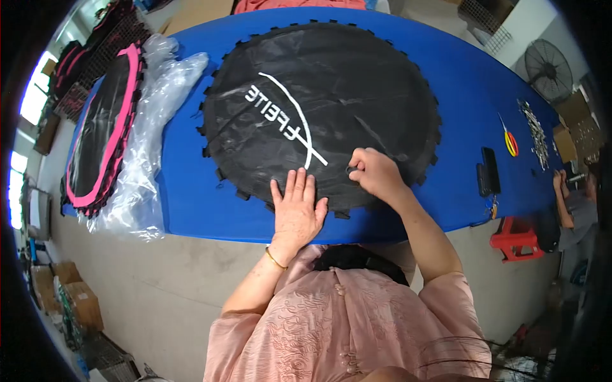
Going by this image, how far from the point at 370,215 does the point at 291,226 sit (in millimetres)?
187

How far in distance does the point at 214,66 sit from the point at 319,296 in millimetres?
721

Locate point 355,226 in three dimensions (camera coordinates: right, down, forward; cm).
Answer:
(9.9, 8.7, 45.2)

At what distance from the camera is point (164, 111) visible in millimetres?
468

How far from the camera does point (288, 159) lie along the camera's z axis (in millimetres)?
465

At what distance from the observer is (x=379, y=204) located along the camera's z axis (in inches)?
17.26

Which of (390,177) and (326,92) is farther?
(326,92)

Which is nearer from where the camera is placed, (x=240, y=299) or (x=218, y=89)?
(x=240, y=299)

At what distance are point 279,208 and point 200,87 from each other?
19.02 inches

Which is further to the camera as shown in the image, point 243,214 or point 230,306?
point 243,214

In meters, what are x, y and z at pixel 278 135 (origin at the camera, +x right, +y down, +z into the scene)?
(-0.088, -0.138, 0.479)

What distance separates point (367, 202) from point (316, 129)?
0.224 m

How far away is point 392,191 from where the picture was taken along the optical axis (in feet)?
1.127

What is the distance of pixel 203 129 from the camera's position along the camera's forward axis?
18.44 inches

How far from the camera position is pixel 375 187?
0.369 metres

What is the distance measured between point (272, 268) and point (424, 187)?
1.382 feet

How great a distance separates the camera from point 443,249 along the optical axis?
305mm

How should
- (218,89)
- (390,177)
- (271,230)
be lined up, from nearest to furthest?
(390,177)
(271,230)
(218,89)

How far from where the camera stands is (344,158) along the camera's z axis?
18.30 inches

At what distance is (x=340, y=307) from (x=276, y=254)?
0.609 feet

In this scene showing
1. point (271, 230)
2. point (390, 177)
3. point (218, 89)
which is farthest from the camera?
point (218, 89)

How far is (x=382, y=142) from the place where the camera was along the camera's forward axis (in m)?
0.490

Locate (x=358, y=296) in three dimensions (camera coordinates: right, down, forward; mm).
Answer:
(66, 157, 252)
